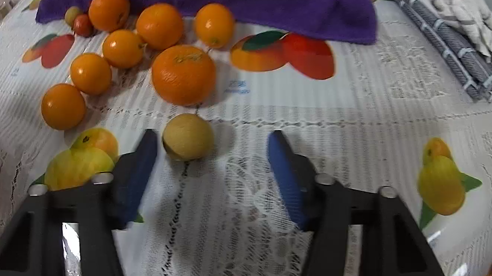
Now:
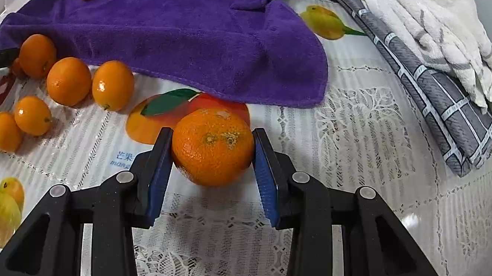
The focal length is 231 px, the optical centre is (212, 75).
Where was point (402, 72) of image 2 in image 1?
[424, 26]
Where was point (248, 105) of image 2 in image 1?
[328, 41]
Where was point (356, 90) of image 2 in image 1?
[395, 36]
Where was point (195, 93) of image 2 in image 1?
[283, 34]
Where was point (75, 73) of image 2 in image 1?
[171, 16]
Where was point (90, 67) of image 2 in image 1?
hidden
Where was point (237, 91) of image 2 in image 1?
[319, 30]
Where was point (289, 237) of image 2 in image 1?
[383, 132]
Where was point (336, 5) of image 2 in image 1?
out of view
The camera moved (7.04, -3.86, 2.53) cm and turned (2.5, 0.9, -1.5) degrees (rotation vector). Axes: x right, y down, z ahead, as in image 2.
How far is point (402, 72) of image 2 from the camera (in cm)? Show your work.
Same point in image 1: (424, 26)
Lens distortion: too large to triangulate
Depth ≈ 14.9 cm
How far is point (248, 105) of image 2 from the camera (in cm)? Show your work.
Same point in image 1: (328, 41)
Lens distortion: too large to triangulate
Depth ≈ 15.3 cm
